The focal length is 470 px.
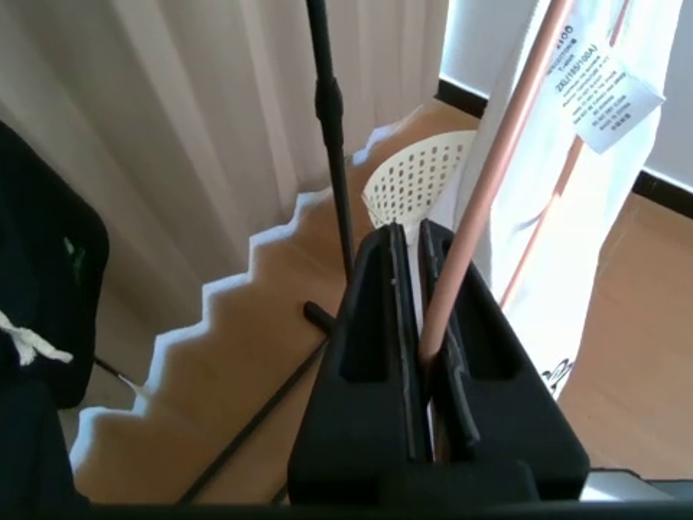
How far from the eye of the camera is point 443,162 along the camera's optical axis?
46.62 inches

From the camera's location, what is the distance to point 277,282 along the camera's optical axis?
1.300 metres

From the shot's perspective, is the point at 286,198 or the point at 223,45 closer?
the point at 223,45

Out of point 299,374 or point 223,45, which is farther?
point 299,374

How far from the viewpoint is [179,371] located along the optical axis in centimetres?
119.3

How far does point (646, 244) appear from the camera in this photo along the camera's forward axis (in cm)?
120.3

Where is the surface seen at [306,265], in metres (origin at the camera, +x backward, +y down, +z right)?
(-1.317, 0.011, -0.108)

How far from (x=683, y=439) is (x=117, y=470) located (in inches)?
48.36

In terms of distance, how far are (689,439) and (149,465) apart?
1170 millimetres

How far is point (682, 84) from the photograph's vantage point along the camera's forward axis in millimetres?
1028

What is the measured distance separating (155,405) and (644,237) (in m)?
1.327

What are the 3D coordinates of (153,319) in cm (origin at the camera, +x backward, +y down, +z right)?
(-112.8, 13.9, -44.9)

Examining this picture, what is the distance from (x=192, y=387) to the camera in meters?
1.168

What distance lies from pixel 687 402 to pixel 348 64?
1087mm

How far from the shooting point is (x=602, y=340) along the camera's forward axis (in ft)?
3.549

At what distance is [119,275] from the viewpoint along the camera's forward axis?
3.182 feet

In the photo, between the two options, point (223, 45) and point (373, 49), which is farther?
point (373, 49)

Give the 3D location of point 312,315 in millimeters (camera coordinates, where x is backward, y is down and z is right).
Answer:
(-1223, 141, -85)

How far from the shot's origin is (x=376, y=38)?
3.805 feet

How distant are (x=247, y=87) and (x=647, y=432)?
3.571 ft

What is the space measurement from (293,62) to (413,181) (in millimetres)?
411
